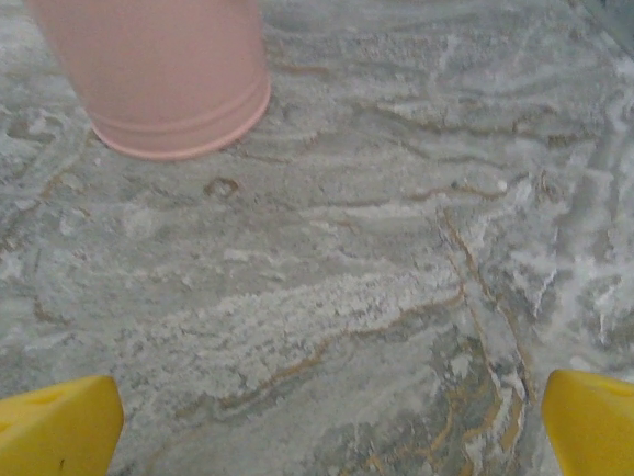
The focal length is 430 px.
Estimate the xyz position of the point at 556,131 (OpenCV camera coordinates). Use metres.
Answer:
(0.118, -0.053, 0.206)

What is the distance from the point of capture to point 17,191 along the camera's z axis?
190 mm

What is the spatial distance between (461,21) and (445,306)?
19.8 cm

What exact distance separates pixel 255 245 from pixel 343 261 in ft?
0.118

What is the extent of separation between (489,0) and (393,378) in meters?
0.260

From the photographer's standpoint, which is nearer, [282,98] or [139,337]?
[139,337]

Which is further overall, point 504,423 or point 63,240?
point 63,240

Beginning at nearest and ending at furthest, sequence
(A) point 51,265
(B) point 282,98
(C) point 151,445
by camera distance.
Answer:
1. (C) point 151,445
2. (A) point 51,265
3. (B) point 282,98

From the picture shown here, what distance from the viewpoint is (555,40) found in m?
0.250

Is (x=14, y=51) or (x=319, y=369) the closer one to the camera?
(x=319, y=369)

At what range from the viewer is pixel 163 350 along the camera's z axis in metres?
0.148

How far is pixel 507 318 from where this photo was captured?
15.2 cm

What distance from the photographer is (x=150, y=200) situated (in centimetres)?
18.5

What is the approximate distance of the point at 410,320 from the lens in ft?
0.499

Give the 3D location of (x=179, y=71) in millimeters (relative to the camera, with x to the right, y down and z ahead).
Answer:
(-53, -64, 166)

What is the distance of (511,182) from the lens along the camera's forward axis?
7.38 inches

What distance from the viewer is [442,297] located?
0.157m

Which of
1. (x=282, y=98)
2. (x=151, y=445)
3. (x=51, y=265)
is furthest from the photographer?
(x=282, y=98)

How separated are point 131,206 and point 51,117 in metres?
0.079

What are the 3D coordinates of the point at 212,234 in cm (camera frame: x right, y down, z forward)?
(-4.2, -0.2, 17.5)

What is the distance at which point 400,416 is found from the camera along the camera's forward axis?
135 millimetres

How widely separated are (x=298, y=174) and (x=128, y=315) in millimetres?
90

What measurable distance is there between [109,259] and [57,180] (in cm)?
5.4
